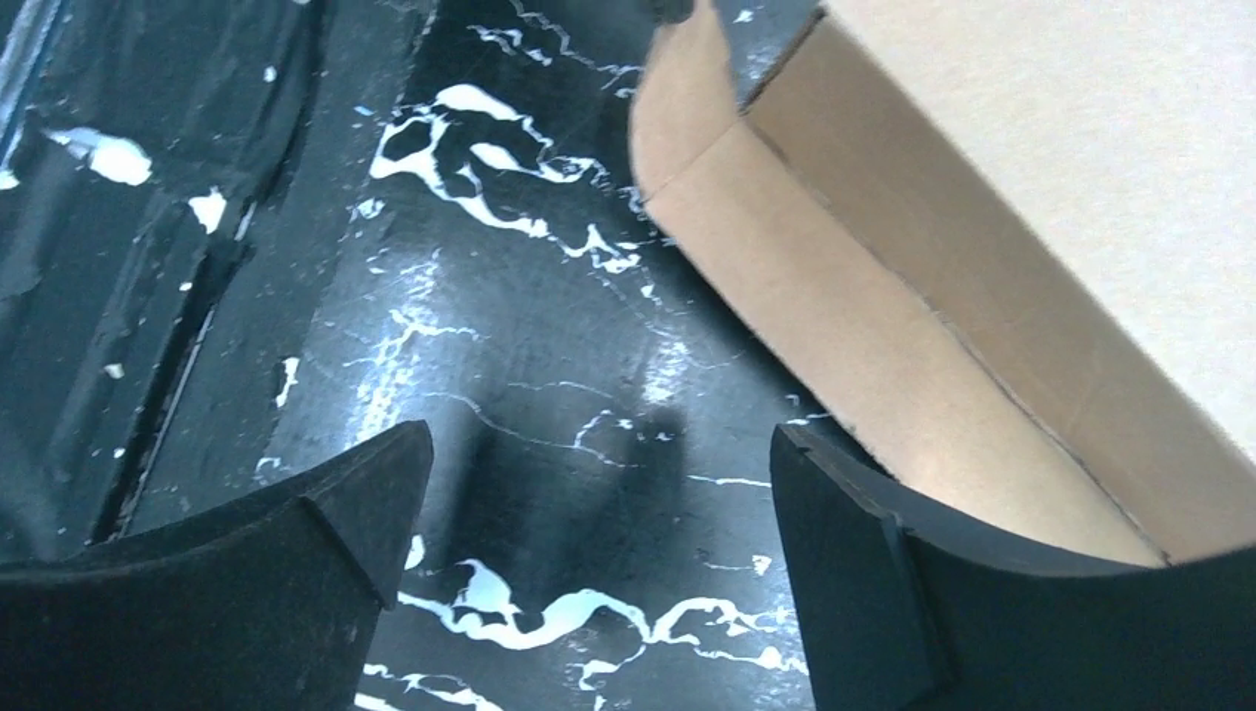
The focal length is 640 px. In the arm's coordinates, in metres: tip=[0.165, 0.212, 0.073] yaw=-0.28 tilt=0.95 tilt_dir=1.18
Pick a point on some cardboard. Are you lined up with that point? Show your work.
Cardboard: at (953, 270)
Going straight down, the gripper lands at: (574, 428)
Error right in the picture ~ 0.111 m
Error up in the picture ~ 0.048 m
Picture right, in the arm's axes = (cos(yaw), sin(yaw)) = (cos(-0.28), sin(-0.28)) = (0.961, -0.276)
Picture up, in the arm's axes = (-sin(yaw), cos(yaw)) = (0.276, 0.961)
Move = error right * picture right + error up * picture up = 0.111 * (0.961, -0.276) + 0.048 * (0.276, 0.961) = (0.120, 0.015) m
Goal = tip + move = (0.165, 0.212) + (0.120, 0.015) = (0.285, 0.227) m
Distance to move = sqrt(0.120**2 + 0.015**2) = 0.121 m
Lined up (within 0.02 m)? 0.121 >= 0.02, so no
